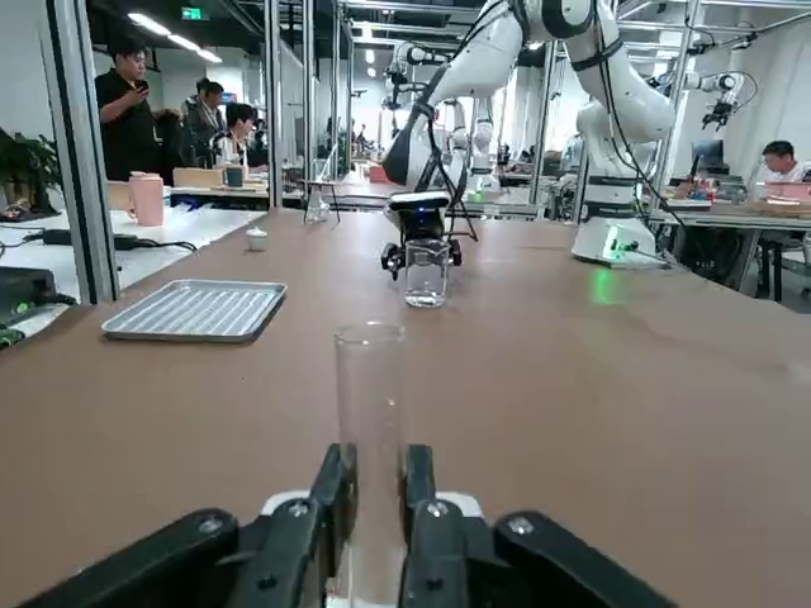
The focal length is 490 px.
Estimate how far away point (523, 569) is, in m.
0.095
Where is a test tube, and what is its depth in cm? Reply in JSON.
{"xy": [370, 347], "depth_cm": 13.4}
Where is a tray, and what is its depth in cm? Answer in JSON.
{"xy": [186, 310], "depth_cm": 71.7}
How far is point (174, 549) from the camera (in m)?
0.095
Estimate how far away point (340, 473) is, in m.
0.131
